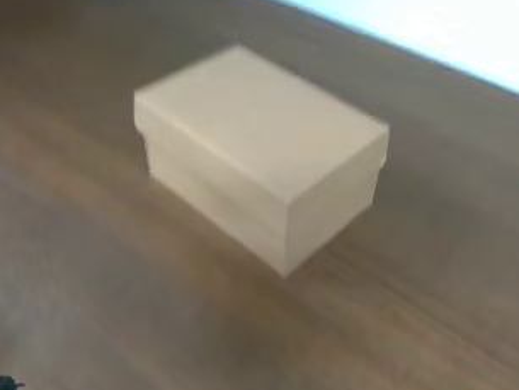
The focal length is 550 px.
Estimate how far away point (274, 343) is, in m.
0.45
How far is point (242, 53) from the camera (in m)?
0.58
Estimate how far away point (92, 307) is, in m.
0.47
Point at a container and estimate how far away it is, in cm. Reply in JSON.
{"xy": [266, 154], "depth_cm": 46.3}
